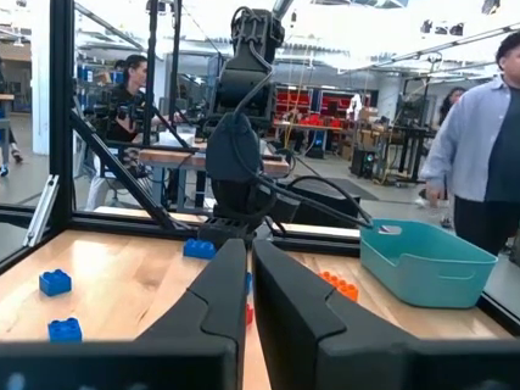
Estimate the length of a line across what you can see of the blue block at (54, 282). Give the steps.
True size ≈ 4.2 cm
Endpoints: (39, 286), (70, 279)
Size in pixels = sqrt((70 - 39)^2 + (286 - 279)^2) = 32 px
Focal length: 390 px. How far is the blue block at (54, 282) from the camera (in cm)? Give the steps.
Distance from the camera = focal length * true size / size in pixels = 390 * 4.2 / 32 = 51.2 cm
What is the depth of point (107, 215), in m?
0.856
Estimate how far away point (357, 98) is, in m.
5.380
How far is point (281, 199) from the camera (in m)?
0.533
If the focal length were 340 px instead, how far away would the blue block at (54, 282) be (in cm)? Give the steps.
Distance from the camera = focal length * true size / size in pixels = 340 * 4.2 / 32 = 44.6 cm
